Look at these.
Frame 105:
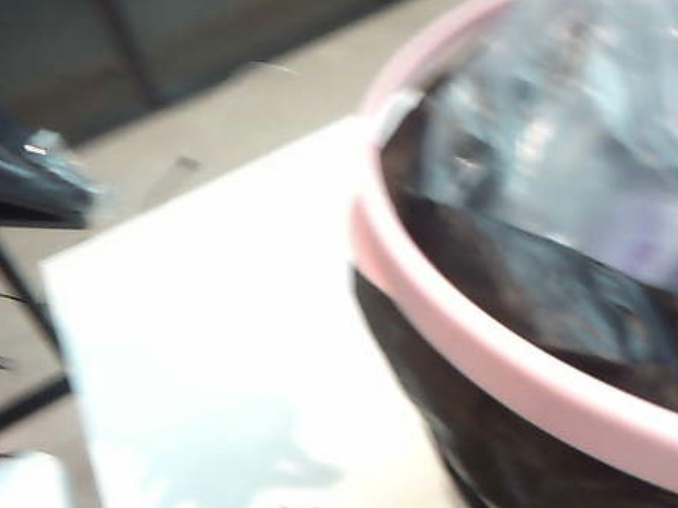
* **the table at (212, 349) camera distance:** 0.57 m
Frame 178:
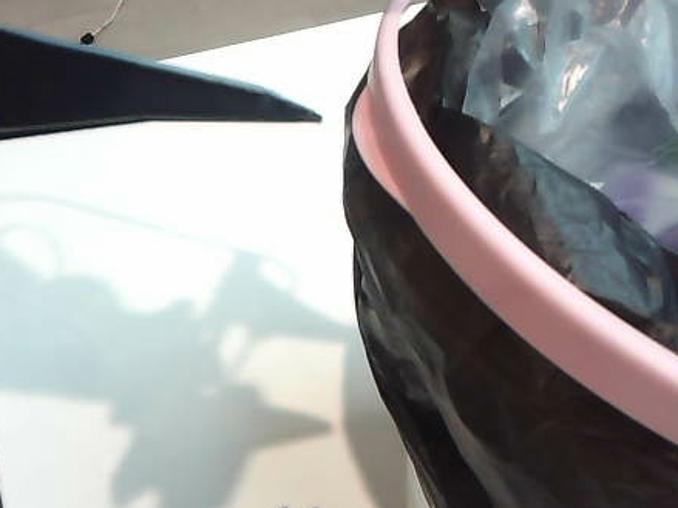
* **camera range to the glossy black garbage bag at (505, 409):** 0.15 m
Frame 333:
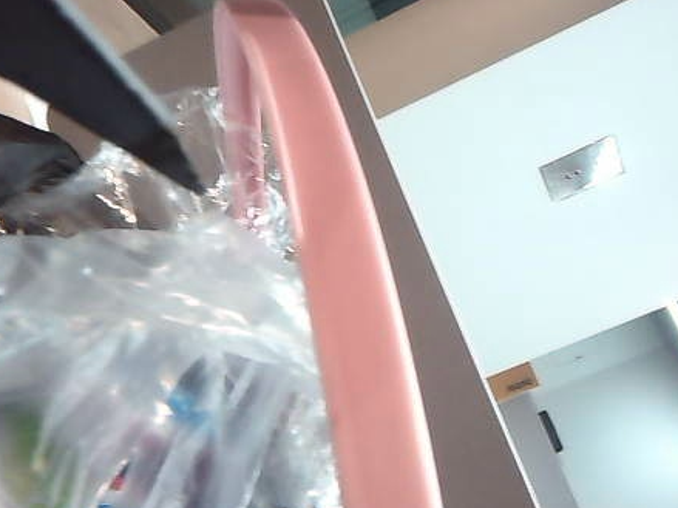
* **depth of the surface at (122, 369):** 0.15 m
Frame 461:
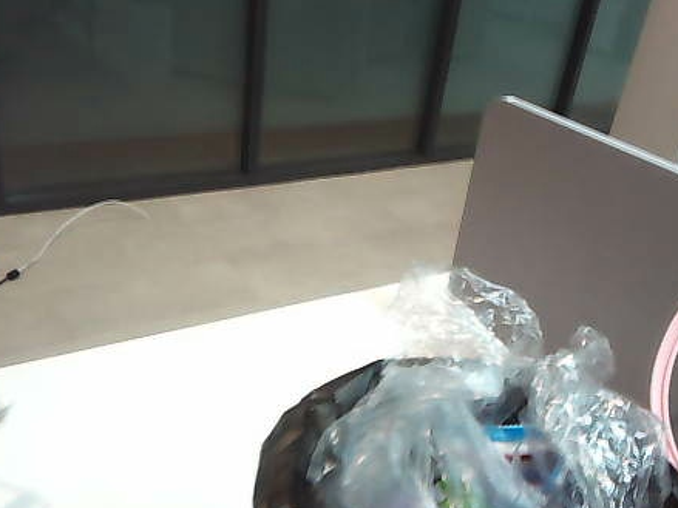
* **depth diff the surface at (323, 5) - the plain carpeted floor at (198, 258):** 0.55 m
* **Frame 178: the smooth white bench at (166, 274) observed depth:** 0.51 m
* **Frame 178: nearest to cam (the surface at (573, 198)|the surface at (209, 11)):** the surface at (573, 198)
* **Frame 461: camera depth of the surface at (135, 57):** 2.88 m
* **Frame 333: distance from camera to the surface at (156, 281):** 0.14 m
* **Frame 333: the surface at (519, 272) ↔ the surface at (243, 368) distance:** 1.96 m
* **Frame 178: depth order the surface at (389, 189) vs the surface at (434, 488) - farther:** the surface at (434, 488)
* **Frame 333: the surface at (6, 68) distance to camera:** 0.08 m
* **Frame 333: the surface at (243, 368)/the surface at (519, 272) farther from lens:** the surface at (519, 272)
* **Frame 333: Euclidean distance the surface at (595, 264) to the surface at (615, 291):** 0.11 m
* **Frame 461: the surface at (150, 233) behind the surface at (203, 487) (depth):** 2.05 m
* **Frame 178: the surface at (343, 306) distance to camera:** 0.49 m
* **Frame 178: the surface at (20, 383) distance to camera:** 0.45 m
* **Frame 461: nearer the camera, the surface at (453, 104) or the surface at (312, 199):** the surface at (312, 199)
